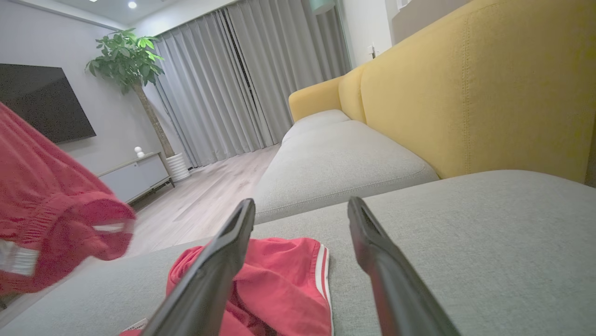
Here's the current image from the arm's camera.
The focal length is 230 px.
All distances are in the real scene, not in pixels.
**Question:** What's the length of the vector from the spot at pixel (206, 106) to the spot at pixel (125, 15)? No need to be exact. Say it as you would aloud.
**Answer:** one hundred forty-nine centimetres

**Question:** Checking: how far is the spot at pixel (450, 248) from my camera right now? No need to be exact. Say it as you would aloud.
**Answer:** twenty-seven centimetres

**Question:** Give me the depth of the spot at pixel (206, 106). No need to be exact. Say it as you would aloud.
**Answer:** three hundred fifty-eight centimetres

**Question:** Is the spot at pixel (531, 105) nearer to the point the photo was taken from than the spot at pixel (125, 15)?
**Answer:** yes

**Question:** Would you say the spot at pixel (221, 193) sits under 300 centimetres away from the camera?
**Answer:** yes

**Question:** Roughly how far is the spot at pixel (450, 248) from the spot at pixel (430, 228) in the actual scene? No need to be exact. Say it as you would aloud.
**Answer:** four centimetres

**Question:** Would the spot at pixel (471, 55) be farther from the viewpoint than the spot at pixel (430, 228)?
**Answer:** yes

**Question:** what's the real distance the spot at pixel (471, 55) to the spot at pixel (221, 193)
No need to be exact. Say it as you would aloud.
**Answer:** one hundred ninety-six centimetres

